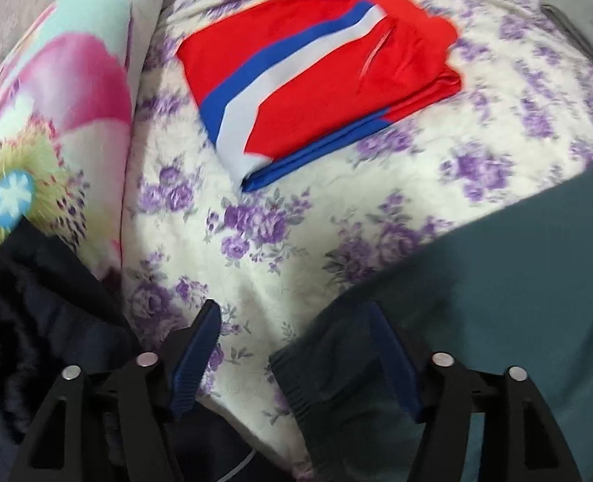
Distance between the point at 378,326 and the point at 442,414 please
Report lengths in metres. About 0.046 metres.
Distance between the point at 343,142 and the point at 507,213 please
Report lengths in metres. About 0.125 metres.
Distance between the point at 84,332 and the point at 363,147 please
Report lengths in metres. About 0.191 metres.
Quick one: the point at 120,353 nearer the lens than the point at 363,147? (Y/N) Y.
